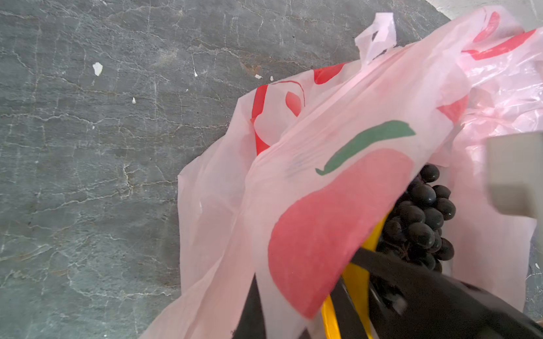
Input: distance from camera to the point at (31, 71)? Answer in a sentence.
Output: Measured from the camera, the point at (31, 71) is 14.9 centimeters away.
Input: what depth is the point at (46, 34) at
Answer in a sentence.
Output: The distance between the camera and the point at (46, 34) comes out to 15.5 centimeters.
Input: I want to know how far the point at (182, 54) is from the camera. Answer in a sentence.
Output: The point at (182, 54) is at a depth of 18.7 centimeters.
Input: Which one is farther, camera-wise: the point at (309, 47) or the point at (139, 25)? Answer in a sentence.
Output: Out of the point at (309, 47) and the point at (139, 25), the one further from the camera is the point at (309, 47).
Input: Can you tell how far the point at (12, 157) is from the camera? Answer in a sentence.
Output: Relative to the camera, the point at (12, 157) sits at a depth of 14.0 centimeters.
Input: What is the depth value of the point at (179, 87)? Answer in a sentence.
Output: The depth of the point at (179, 87) is 18.2 centimeters.
